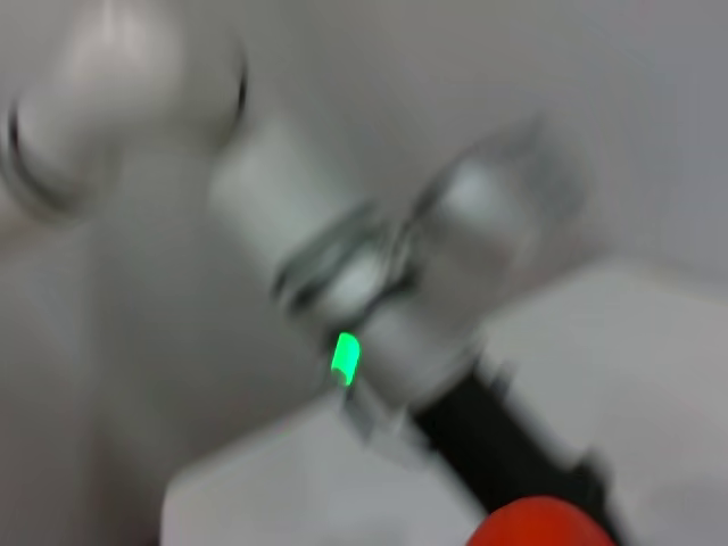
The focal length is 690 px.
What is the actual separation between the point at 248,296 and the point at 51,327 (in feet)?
0.956

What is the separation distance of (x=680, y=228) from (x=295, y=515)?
488 millimetres

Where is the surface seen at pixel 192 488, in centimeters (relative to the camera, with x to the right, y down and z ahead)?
(-19.5, 23.3, 75.6)

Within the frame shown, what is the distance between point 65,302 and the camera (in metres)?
1.018

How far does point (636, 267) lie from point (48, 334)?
2.715 feet

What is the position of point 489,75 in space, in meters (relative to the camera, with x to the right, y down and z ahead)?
(0.144, -0.243, 0.846)

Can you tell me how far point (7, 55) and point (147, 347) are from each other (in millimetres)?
448

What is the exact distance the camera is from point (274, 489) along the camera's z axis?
2.239 feet

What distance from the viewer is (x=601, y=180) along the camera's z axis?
2.624ft

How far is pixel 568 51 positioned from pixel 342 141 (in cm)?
36.7

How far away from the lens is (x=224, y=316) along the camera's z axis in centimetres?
105.2

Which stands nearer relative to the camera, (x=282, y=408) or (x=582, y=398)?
(x=582, y=398)

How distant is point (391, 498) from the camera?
0.591 meters

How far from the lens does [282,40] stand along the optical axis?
95.2 cm

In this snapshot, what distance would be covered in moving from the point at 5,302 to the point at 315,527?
659mm

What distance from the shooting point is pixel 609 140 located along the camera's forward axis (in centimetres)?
75.4

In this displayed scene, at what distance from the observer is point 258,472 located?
727mm

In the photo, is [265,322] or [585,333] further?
[265,322]

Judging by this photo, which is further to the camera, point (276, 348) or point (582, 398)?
point (276, 348)

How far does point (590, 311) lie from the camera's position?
0.767 metres

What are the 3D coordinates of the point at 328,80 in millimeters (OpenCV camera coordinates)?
(-61, -273, 970)
